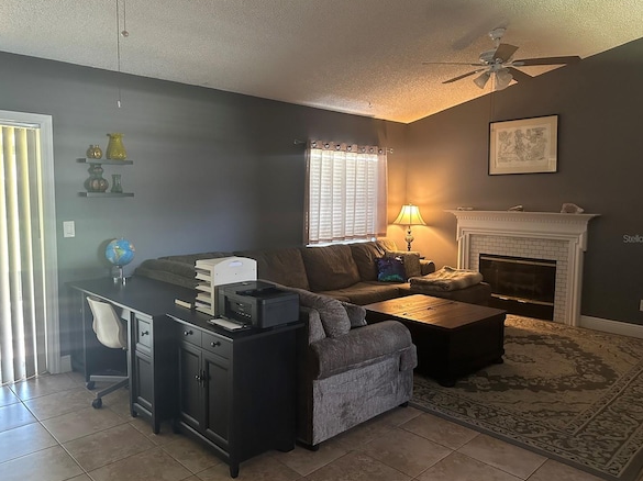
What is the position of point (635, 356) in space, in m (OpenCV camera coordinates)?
(2.88, 1.06, 4.55)

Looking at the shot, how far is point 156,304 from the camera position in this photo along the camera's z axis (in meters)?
3.20

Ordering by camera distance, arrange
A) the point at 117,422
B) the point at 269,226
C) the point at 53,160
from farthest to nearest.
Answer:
the point at 269,226, the point at 53,160, the point at 117,422

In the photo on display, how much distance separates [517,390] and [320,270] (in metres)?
2.46

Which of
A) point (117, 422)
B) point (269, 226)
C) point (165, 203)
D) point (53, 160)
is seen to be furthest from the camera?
point (269, 226)

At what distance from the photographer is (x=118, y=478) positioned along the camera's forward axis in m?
2.55

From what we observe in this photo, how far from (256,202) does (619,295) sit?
4.03 m

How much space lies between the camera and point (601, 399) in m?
3.59

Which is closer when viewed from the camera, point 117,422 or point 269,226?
point 117,422

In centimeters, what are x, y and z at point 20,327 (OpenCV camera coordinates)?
(-237, 69, 381)

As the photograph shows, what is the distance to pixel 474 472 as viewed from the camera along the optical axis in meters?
2.67

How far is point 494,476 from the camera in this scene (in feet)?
8.65

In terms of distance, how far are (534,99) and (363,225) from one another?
254 centimetres

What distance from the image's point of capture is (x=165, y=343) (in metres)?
2.97

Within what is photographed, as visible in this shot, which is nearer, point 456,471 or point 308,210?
point 456,471

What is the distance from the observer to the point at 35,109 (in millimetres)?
3707

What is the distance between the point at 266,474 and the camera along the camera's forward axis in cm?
261

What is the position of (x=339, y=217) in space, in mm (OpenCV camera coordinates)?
(222, -286, 6214)

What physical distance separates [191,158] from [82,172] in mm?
1033

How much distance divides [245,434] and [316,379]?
48 cm

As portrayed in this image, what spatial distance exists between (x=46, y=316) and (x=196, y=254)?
1396 mm

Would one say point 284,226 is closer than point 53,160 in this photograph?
No

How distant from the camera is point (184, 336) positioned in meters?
2.91
